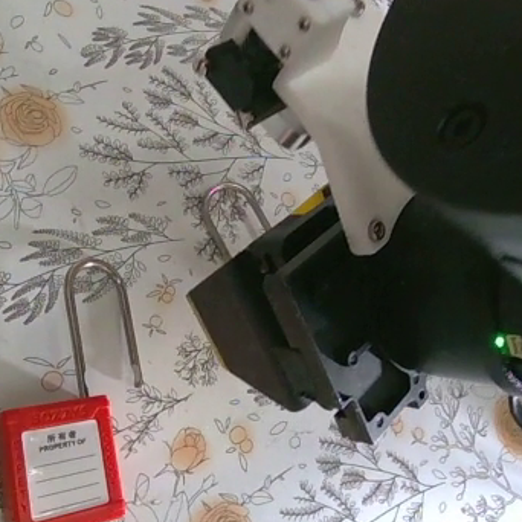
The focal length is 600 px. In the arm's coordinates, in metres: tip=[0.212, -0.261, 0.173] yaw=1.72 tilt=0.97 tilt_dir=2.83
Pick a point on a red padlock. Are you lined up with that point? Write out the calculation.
Red padlock: at (60, 473)
Spot straight below the gripper: (42, 501)
Offset right in the image ~ 0.005 m
Offset up in the image ~ 0.009 m
Image right, in the arm's axes = (cos(yaw), sin(yaw)) = (cos(1.72), sin(1.72)) = (-0.149, 0.989)
Image up, in the arm's axes = (-sin(yaw), cos(yaw)) = (-0.989, -0.149)
Move = offset right * image right + offset up * image up = 0.005 * (-0.149, 0.989) + 0.009 * (-0.989, -0.149) = (-0.010, 0.004) m
New position = tip + move = (0.212, -0.261) + (-0.010, 0.004) = (0.202, -0.257) m
Length of the move = sqrt((-0.010)**2 + 0.004**2) = 0.011 m
Lined up (within 0.02 m)? 0.011 < 0.02, so yes
